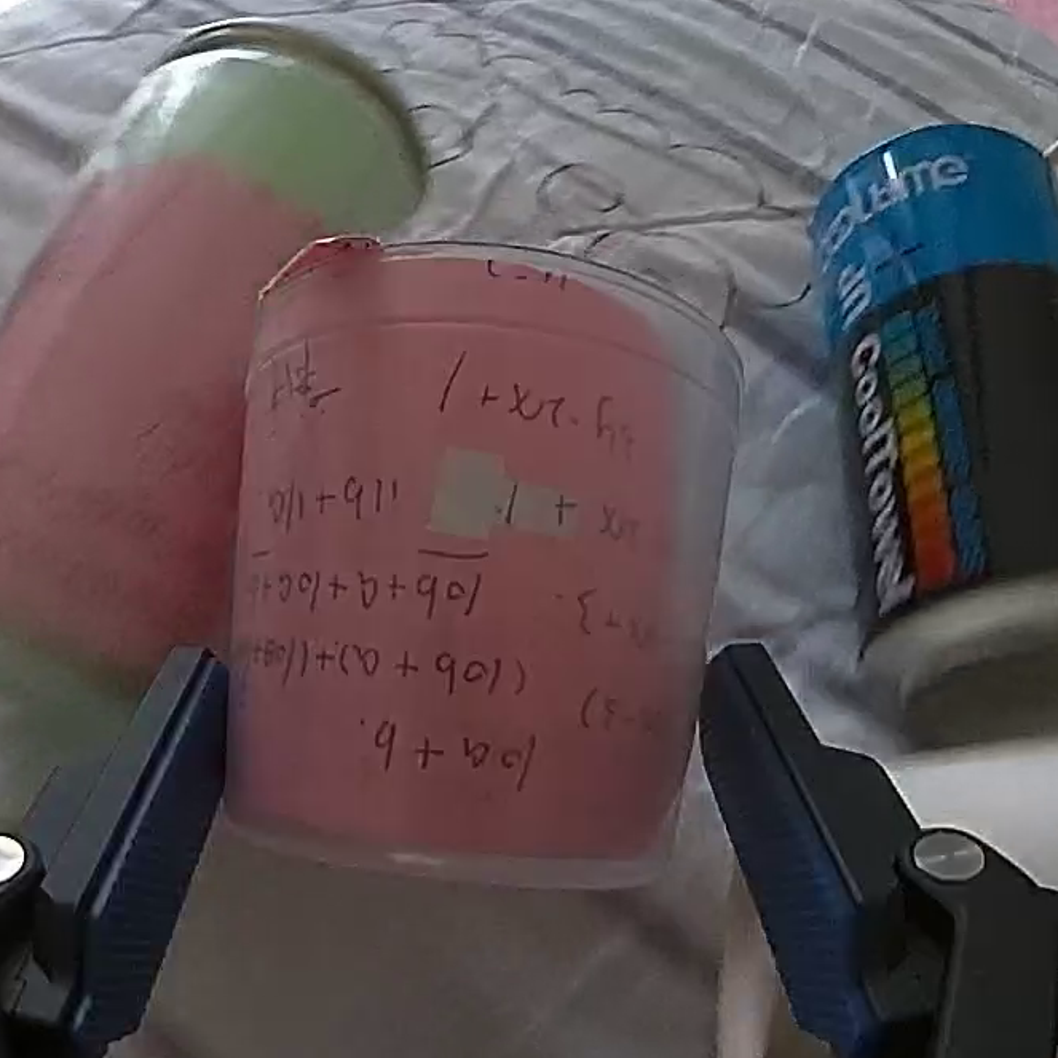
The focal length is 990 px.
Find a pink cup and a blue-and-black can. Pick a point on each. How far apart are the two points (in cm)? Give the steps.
Pink cup: at (485, 446), depth ≈ 10.5 cm
Blue-and-black can: at (1009, 509), depth ≈ 14.2 cm
Difference in the image plane ≈ 8.7 cm
Depth difference = 14.2 − 10.5 = 3.7 cm
Straight-line distance = √(difference in the image plane² + depth difference²) = √(8.7² + 3.7²) = 9.5 cm
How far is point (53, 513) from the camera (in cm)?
12.6
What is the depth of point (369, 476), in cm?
10.5
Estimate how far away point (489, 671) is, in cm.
10.0
